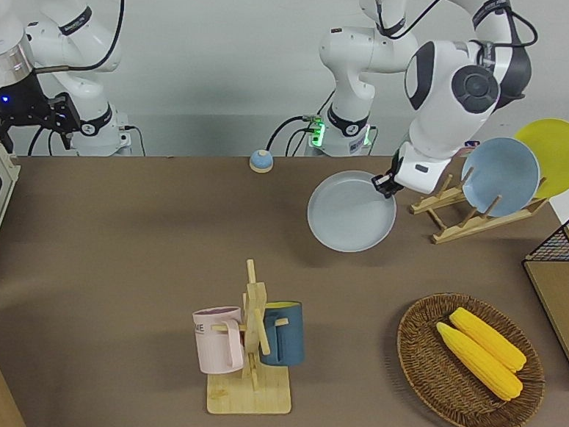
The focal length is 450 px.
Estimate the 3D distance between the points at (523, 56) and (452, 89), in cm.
16.0
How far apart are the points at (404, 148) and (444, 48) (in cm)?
16.4
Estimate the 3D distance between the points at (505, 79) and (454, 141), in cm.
12.5
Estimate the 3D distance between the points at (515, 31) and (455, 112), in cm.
21.6
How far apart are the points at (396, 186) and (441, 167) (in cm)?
13.8
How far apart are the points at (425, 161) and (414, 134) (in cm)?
4.9
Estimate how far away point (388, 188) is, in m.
0.922
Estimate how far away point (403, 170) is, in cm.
76.2
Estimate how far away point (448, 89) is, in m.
0.650
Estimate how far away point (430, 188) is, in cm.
75.6
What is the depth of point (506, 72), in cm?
69.4
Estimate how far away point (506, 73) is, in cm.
69.5
